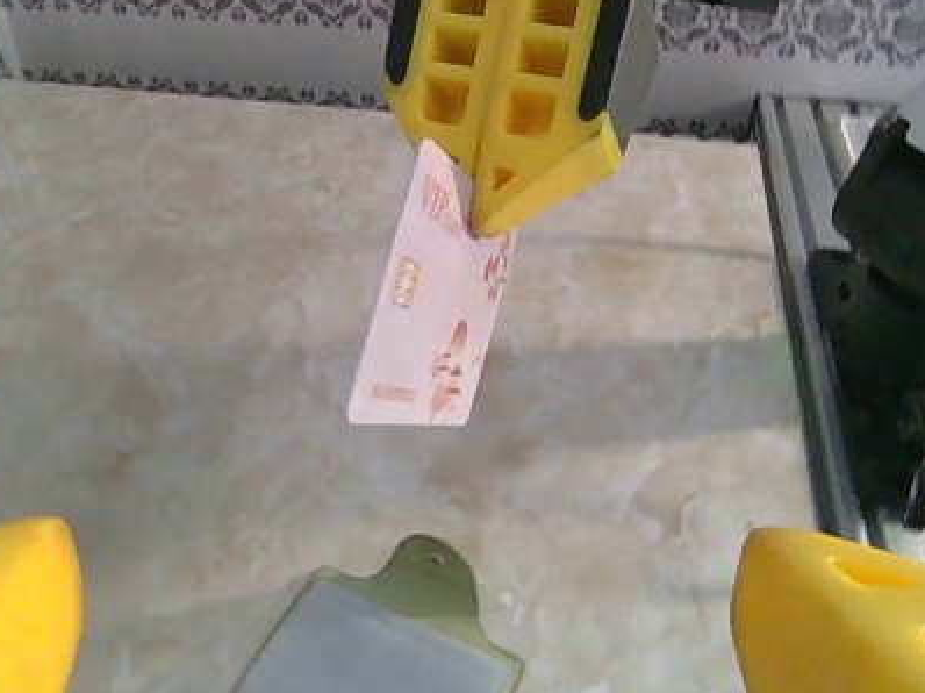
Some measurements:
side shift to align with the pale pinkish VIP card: 0.8 cm to the right
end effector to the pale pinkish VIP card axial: 10.2 cm
